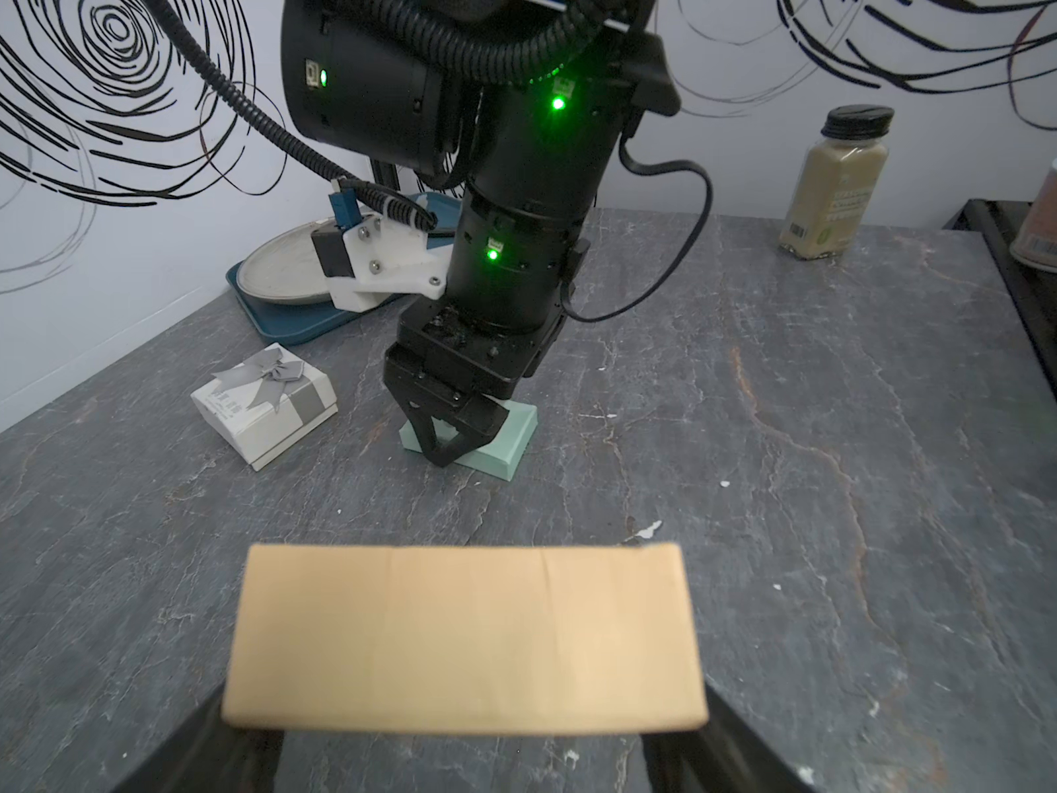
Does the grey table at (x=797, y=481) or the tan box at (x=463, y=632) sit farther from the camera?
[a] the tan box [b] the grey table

b

